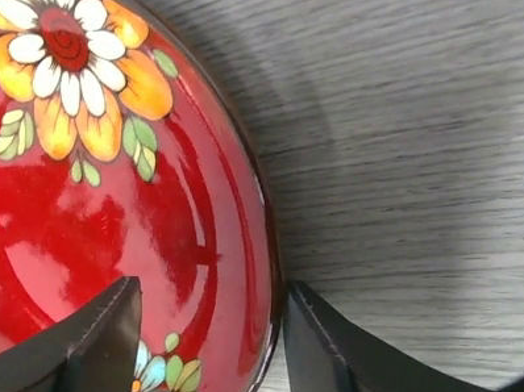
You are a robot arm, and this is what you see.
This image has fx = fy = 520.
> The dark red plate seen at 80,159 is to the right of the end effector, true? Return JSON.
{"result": false}
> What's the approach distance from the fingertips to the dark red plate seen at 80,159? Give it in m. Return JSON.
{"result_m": 0.043}
